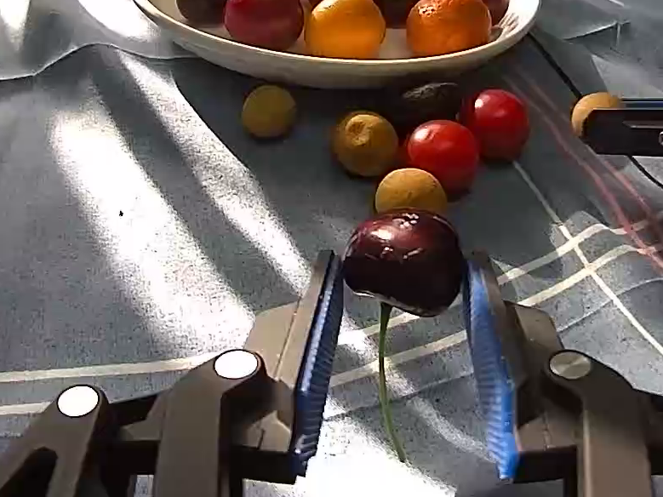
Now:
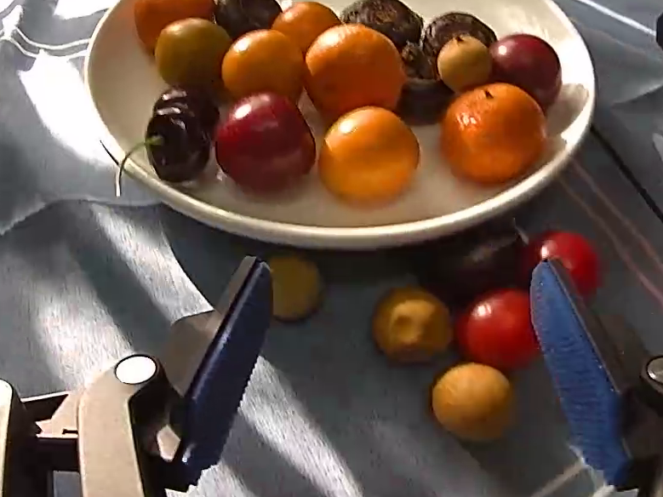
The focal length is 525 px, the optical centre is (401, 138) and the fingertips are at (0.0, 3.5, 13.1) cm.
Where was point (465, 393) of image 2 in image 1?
[401, 181]
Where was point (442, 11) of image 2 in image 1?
out of view
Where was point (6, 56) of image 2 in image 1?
out of view
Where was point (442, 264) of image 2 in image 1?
[394, 99]
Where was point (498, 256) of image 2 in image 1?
[439, 90]
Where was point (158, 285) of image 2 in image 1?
[163, 105]
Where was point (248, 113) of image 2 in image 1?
out of view
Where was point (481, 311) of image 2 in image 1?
[421, 133]
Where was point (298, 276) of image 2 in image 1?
[276, 102]
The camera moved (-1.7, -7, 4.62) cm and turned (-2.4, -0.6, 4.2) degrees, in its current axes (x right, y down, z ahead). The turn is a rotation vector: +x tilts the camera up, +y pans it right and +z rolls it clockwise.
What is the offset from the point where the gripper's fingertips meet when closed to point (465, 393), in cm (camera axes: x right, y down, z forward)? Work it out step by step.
In image 1: (401, 181)
Lens distortion: too large to triangulate
Estimated depth ≈ 14.5 cm
Right of the camera ≈ 2.0 cm
Down from the camera ≈ 7.7 cm
From the fingertips = (right, down, depth) - fingertips = (2.0, 7.7, 14.5) - (0.0, 3.5, 13.1) = (2.0, 4.2, 1.4) cm
Between the fingers? no
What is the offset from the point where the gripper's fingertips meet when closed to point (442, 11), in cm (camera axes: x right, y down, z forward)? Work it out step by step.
In image 1: out of view, so can't triangulate
Estimated depth ≈ 32.6 cm
Right of the camera ≈ 2.6 cm
Down from the camera ≈ -8.1 cm
From the fingertips = (right, down, depth) - fingertips = (2.6, -8.1, 32.6) - (0.0, 3.5, 13.1) = (2.6, -11.6, 19.5) cm
Between the fingers? no
